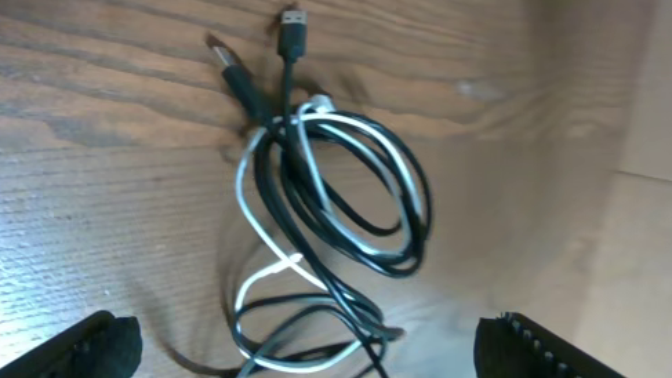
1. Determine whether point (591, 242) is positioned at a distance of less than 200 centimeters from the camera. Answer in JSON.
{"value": true}
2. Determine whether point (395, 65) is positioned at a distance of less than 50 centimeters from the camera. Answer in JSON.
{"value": true}
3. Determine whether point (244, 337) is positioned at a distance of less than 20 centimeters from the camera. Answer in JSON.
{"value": false}
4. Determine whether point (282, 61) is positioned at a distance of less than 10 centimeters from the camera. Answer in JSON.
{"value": false}
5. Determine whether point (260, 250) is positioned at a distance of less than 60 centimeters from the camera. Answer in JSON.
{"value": true}
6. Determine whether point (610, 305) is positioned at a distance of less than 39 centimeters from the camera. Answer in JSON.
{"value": false}
